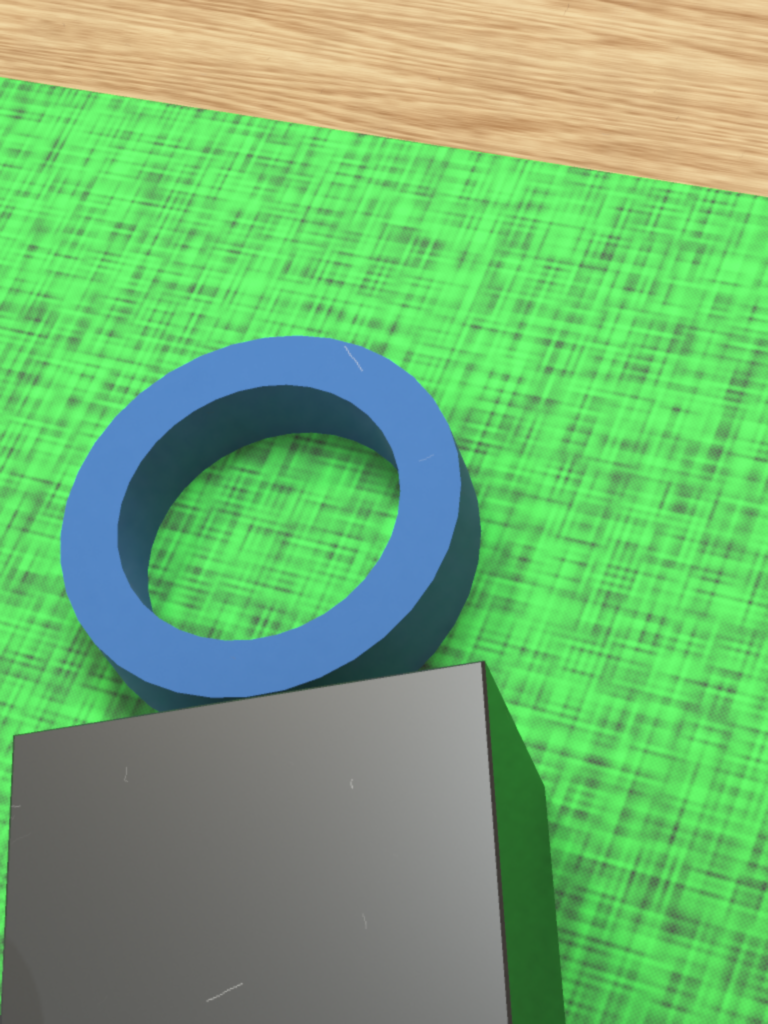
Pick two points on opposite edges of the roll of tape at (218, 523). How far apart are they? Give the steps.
Physical span ~ 10.8 cm
Edges: (61, 548), (471, 483)
Span in the image = sqrt((471 - 61)**2 + (548 - 483)**2) = 415 px
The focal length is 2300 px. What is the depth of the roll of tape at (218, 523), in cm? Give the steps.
Distance = focal length * physical span / span in the image = 2300 * 10.8 / 415 = 59.9 cm
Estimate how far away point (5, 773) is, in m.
0.599
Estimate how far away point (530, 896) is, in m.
0.507
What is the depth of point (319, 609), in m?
0.600
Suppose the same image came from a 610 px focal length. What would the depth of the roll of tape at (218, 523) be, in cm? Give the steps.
Distance = focal length * physical span / span in the image = 610 * 10.8 / 415 = 15.9 cm
